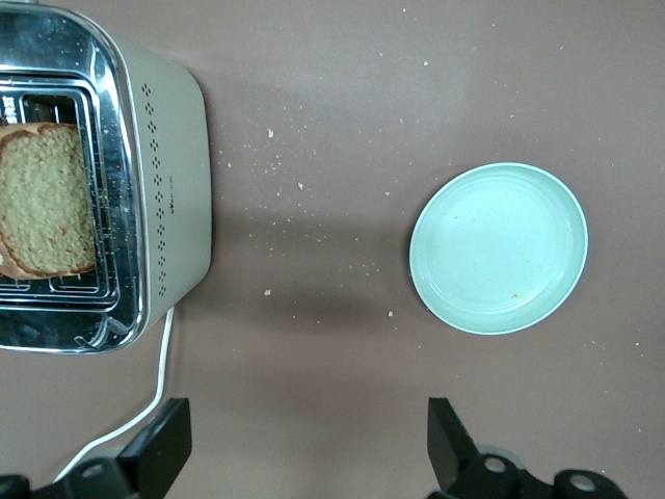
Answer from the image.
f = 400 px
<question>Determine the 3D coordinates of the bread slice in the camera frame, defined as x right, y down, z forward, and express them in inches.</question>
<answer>(-7.8, -0.4, 10.8)</answer>
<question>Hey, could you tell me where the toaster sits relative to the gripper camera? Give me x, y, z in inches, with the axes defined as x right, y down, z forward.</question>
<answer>(-5.6, -4.1, 10.9)</answer>
